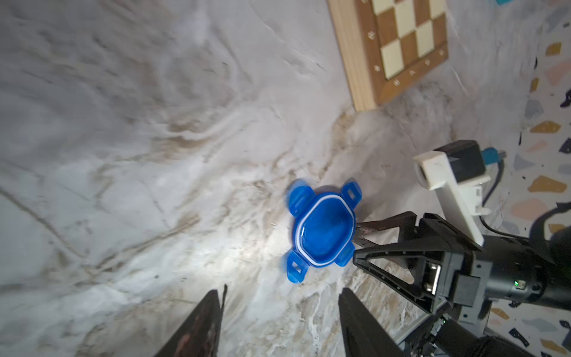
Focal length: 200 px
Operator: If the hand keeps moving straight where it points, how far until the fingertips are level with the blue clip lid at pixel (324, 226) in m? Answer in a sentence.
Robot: For the fingertips to be even with the blue clip lid at pixel (324, 226), the arm must advance 0.13 metres.
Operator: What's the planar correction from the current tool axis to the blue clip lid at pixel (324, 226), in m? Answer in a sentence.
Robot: The in-plane displacement from the gripper axis to the blue clip lid at pixel (324, 226) amounts to 0.05 metres right and 0.06 metres down.
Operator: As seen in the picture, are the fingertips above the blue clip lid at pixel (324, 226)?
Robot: No.
